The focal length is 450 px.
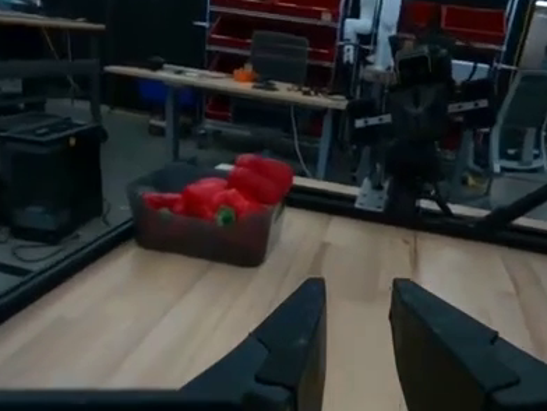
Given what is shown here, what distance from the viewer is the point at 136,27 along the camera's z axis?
12.856 feet

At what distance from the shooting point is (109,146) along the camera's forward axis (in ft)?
12.62

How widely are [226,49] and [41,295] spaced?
3.34 metres

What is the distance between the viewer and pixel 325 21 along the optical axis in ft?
10.96

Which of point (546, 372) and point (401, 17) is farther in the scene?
point (401, 17)

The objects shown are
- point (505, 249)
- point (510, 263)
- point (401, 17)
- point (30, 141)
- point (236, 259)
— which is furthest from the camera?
point (401, 17)

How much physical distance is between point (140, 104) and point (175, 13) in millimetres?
992

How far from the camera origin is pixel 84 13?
3.99 meters

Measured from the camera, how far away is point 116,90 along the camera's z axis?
450.2 centimetres

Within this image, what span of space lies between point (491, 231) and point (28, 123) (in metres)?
2.43

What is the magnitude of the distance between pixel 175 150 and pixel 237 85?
84.0cm

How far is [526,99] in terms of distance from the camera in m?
2.63

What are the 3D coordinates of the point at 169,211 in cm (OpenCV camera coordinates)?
(-12.9, 0.9, 58.9)

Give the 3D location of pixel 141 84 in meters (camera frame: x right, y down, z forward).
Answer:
(-1.174, -1.085, 4.270)

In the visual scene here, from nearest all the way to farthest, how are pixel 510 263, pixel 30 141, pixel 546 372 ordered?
pixel 546 372 → pixel 510 263 → pixel 30 141

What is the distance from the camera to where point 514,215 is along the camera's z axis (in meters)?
0.70

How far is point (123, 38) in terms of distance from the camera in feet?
12.97

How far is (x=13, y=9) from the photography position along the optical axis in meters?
3.57

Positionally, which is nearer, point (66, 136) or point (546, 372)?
point (546, 372)

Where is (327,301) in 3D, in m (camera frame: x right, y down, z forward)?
(0.064, 0.112, 0.524)

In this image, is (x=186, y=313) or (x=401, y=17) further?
(x=401, y=17)

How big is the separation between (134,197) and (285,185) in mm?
194

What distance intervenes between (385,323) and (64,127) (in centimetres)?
235.5
